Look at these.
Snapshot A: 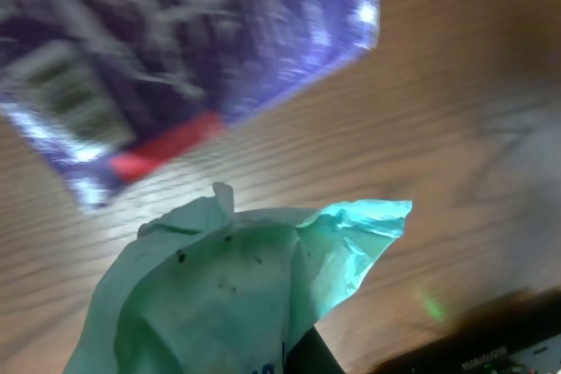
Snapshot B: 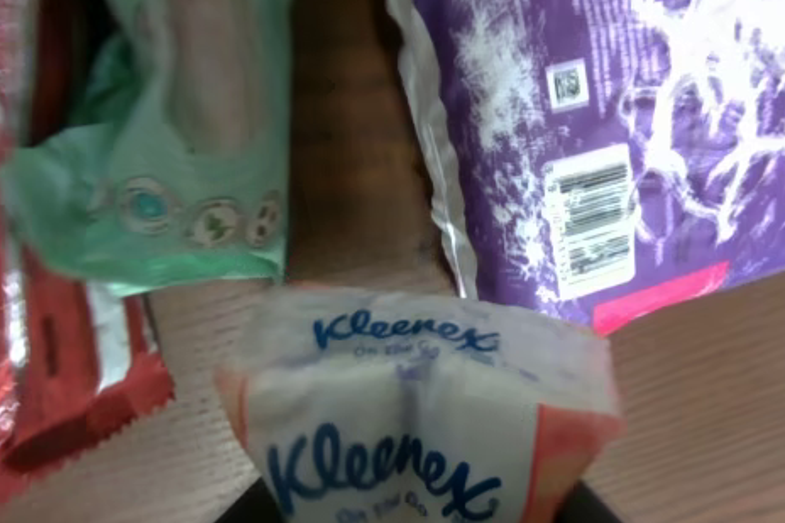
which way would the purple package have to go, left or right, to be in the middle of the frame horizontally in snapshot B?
left

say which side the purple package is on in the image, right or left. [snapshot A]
left

